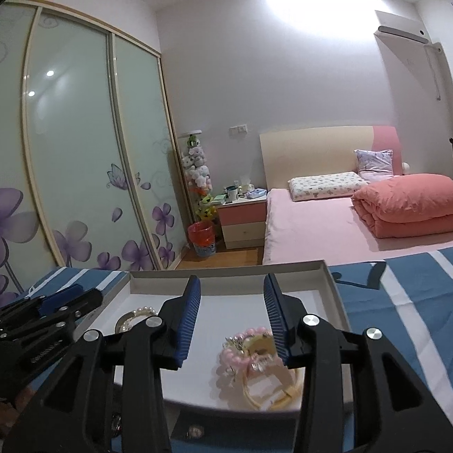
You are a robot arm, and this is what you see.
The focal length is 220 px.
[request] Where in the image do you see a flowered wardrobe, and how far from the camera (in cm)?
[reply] (68,167), 89.7 cm
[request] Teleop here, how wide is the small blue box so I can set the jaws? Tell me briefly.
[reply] No small blue box in view, so I can't say.
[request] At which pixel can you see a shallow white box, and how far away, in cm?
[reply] (334,289), 22.3 cm
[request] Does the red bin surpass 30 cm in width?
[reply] No
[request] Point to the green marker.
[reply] I can't see the green marker here.
